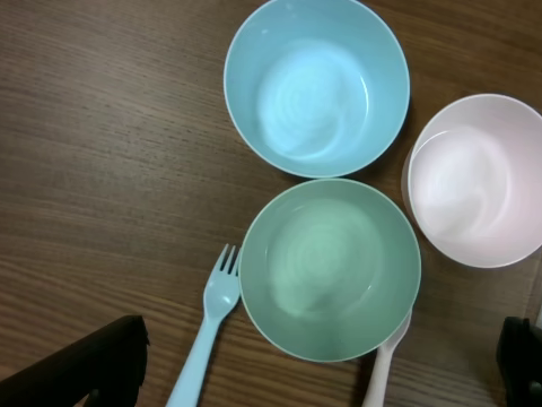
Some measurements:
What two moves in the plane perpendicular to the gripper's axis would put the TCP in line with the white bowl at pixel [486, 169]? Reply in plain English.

Aligning the claw with the white bowl at pixel [486, 169] in the gripper's own frame takes 0.131 metres right and 0.033 metres down.

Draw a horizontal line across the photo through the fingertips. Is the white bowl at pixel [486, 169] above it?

Yes.

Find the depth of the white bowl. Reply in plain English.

In camera coordinates, the white bowl has a depth of 0.297 metres.

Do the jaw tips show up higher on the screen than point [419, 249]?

No.

